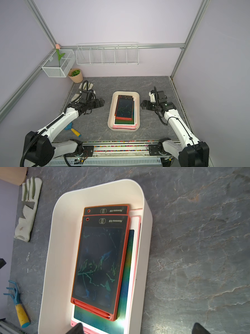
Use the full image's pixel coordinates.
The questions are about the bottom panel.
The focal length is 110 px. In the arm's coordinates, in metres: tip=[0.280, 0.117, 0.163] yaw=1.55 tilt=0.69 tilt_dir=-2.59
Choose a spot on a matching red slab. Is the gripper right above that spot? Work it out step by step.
Matching red slab: pixel (105, 210)
Spot straight below the gripper: (168, 299)
Error right in the image ≈ -0.145 m
Error up in the image ≈ 0.200 m
Image right, in the arm's axes = (cos(yaw), sin(yaw)) = (cos(1.55), sin(1.55)) = (0.021, 1.000)
Image up, in the arm's axes = (-sin(yaw), cos(yaw)) = (-1.000, 0.021)
Move = error right * image right + error up * image up = -0.145 * (0.021, 1.000) + 0.200 * (-1.000, 0.021) = (-0.203, -0.141) m
Goal = tip + move = (0.280, 0.117) + (-0.203, -0.141) = (0.077, -0.024) m
Distance to move = sqrt((-0.203)^2 + (-0.141)^2) = 0.247 m
Lined up (within 0.02 m)? 0.247 >= 0.02, so no
